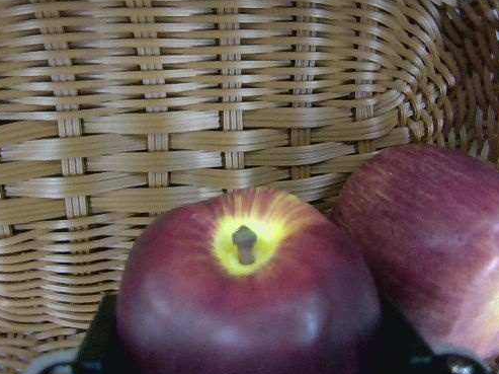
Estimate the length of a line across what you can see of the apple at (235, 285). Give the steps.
Physical span ~ 7.5 cm
Opposite edges: (119, 285), (375, 285)
Apparent span = 375 - 119 = 256 px
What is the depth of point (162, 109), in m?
0.19
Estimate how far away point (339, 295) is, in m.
0.13
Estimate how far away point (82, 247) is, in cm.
19.7
